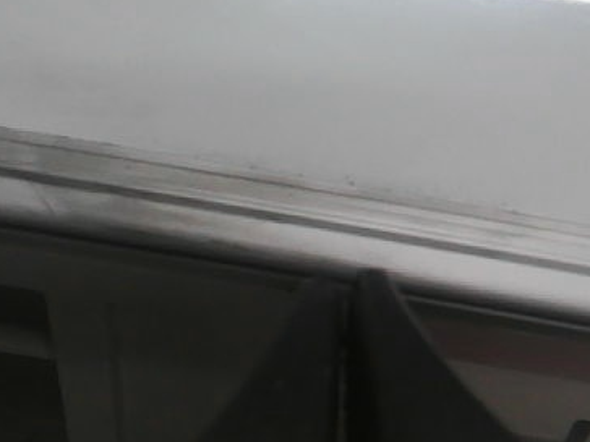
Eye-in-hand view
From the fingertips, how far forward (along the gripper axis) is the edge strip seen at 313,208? 6.3 centimetres
